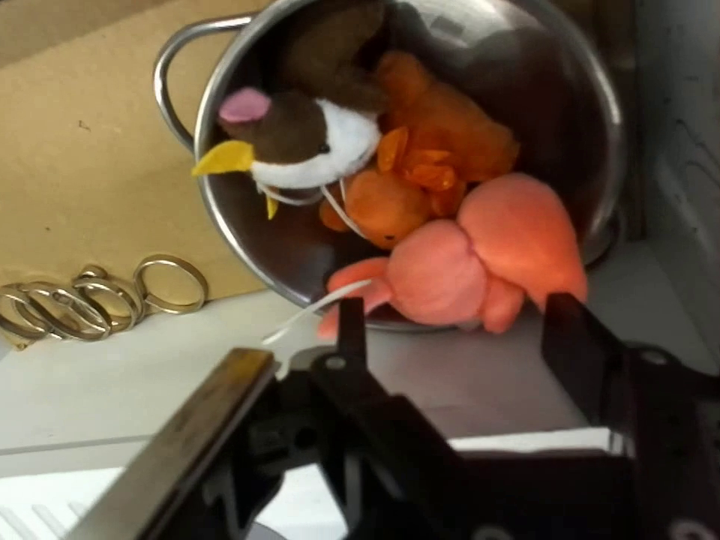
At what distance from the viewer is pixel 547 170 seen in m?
0.17

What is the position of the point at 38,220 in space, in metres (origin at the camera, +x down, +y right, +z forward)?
(-0.022, -0.147, 0.254)

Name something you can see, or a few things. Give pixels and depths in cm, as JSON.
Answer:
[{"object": "steel pot", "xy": [551, 97], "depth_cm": 16.5}]

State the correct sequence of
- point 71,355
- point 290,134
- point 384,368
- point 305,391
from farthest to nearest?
point 71,355 > point 384,368 > point 290,134 > point 305,391

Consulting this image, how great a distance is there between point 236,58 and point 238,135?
20 mm

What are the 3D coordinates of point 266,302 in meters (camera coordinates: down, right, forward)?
(0.015, -0.043, 0.254)

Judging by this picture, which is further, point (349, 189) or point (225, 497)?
point (349, 189)

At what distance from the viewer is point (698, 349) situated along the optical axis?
0.480ft

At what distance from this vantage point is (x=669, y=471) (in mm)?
79

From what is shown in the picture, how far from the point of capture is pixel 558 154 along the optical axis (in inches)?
6.67

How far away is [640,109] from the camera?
17.4 cm

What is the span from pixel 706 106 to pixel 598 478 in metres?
0.08

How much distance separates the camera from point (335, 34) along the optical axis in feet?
0.49

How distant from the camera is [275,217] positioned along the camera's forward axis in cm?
18.5

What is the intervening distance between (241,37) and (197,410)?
9.4cm

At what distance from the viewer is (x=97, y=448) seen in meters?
0.20

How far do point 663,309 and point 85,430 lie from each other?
0.21 m

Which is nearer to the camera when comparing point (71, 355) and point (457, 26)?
point (457, 26)
